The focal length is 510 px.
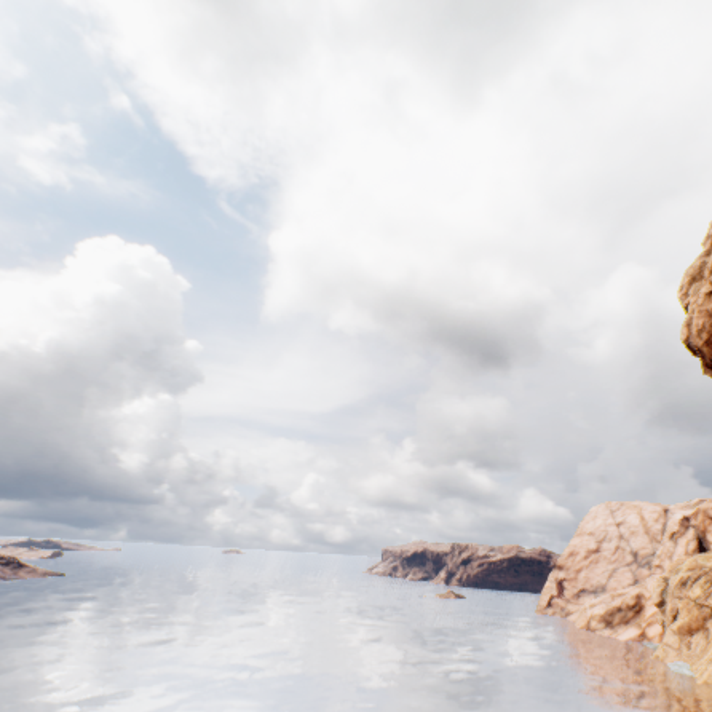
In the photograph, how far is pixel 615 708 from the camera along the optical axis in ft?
138

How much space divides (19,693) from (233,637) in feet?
97.7

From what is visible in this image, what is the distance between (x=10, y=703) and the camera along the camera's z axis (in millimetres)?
38708

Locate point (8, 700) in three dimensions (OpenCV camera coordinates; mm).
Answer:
(-26803, 27057, 39430)

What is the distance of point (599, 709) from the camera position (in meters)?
41.5

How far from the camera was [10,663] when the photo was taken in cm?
4994

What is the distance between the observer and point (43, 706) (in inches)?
1503

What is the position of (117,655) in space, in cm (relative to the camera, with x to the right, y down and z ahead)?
(-2571, 3297, 5468)

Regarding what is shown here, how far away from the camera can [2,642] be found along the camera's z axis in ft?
192

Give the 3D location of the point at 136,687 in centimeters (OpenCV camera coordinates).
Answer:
(-1905, 2933, 4358)

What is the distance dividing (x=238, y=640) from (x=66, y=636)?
2072cm

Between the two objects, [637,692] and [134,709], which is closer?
[134,709]

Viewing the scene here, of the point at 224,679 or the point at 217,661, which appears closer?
the point at 224,679

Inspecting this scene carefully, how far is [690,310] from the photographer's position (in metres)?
25.5

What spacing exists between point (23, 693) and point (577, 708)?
155ft

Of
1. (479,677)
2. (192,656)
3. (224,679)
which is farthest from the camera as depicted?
(192,656)

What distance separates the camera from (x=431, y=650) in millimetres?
63752

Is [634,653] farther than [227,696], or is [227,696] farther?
[634,653]

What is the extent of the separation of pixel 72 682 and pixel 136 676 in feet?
17.1

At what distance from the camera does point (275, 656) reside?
56852 millimetres

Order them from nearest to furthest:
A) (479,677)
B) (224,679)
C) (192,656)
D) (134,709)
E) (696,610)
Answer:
1. (134,709)
2. (224,679)
3. (479,677)
4. (192,656)
5. (696,610)

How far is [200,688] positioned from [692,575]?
226 ft

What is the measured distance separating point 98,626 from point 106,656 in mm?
19219
